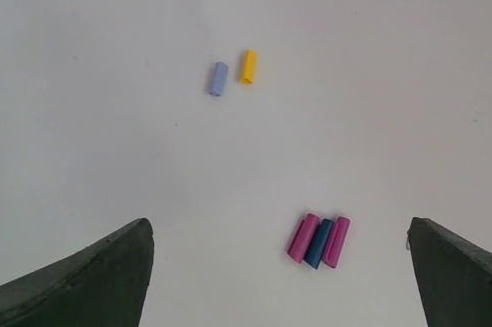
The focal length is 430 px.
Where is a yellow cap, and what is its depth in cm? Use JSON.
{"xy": [248, 66], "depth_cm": 39.9}
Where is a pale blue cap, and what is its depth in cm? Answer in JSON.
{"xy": [217, 79], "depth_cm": 40.1}
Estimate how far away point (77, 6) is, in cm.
43.4
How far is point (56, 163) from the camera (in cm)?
38.9
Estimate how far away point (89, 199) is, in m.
0.379
